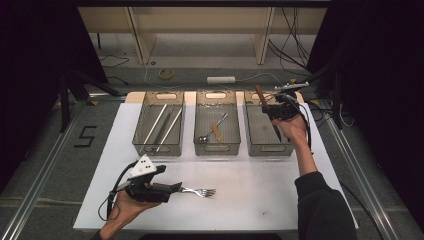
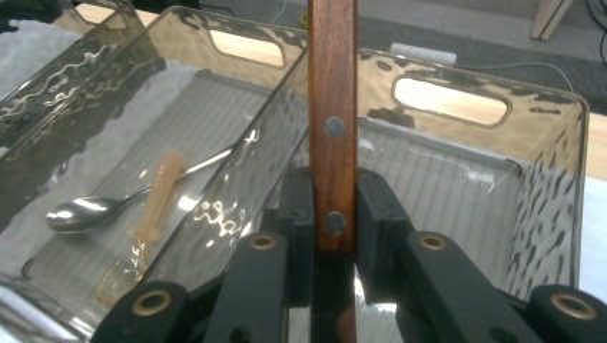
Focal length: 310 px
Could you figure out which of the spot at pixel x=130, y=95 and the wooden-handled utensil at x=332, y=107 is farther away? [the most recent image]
The spot at pixel x=130, y=95.
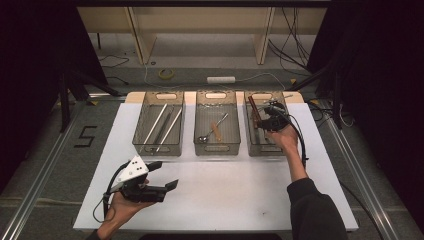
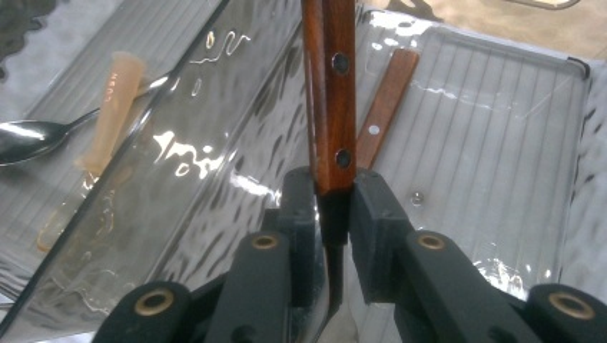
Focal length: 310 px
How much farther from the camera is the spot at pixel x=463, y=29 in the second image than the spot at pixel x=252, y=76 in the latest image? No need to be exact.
120 centimetres.
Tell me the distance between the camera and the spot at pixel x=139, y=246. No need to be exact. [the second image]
25 centimetres.
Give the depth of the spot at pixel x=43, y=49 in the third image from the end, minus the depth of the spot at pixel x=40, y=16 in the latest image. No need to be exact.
18 centimetres.
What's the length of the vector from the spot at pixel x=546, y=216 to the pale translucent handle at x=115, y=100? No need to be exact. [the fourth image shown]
26 centimetres.
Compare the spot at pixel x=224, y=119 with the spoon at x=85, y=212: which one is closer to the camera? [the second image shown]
The spoon at x=85, y=212.
